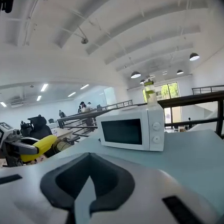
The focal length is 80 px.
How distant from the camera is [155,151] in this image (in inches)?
16.73

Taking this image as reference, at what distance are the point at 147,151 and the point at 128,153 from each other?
4.58 inches

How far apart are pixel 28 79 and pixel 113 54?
160.70 inches

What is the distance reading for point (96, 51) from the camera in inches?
121.71

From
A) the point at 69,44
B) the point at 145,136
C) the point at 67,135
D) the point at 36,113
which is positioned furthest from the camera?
the point at 36,113

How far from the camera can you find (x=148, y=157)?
0.394m

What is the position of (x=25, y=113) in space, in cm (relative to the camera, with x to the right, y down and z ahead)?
(-614.0, 5.0, 336.7)

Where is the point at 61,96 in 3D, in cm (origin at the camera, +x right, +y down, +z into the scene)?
(-362.3, -120.7, 486.1)

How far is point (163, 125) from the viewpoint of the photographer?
1.178 ft

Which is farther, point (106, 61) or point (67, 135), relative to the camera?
point (106, 61)

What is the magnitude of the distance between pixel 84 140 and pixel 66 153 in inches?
10.17

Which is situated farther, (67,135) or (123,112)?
(67,135)

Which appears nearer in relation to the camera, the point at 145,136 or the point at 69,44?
the point at 145,136

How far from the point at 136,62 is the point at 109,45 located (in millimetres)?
2478

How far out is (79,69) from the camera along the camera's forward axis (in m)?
2.590

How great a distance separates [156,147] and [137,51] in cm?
504.4

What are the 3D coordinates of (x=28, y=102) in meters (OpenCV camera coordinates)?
(-5.946, -0.774, 3.567)

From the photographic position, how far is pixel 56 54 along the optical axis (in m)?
1.781

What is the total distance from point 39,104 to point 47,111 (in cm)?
92.5

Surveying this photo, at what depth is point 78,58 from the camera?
2617 mm

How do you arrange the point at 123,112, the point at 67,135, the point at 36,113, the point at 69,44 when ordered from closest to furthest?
1. the point at 123,112
2. the point at 67,135
3. the point at 69,44
4. the point at 36,113

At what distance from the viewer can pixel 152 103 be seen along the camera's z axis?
0.493 meters

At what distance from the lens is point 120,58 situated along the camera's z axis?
13.369ft
